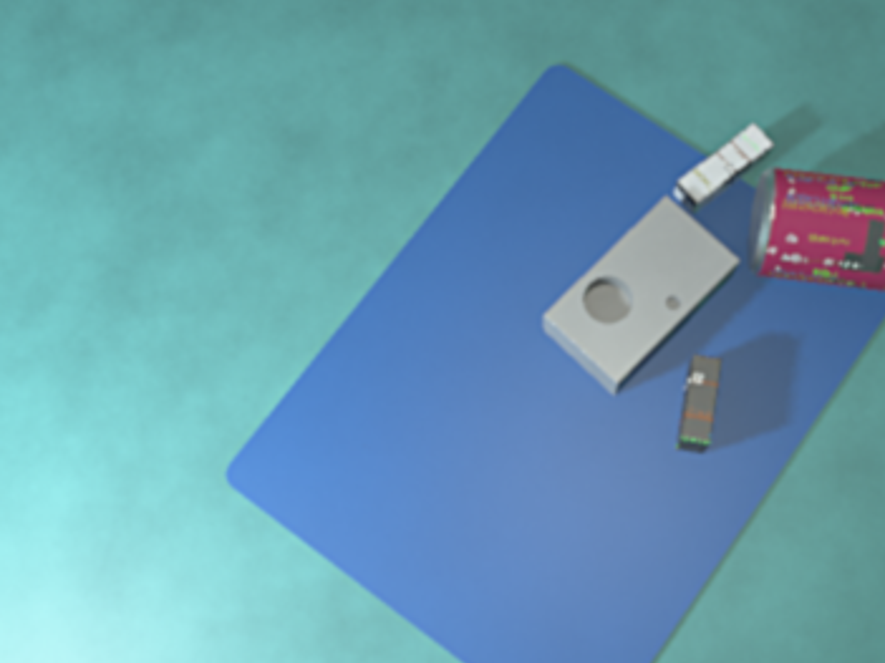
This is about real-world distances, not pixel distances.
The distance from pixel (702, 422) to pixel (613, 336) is 7 centimeters.
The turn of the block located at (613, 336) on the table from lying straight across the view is 44 degrees.
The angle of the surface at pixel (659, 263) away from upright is 90 degrees.
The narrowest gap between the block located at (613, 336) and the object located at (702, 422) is 2 centimeters.
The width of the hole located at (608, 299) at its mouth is 3 centimeters.
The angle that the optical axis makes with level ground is 73 degrees.
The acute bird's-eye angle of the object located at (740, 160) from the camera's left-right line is 37 degrees.
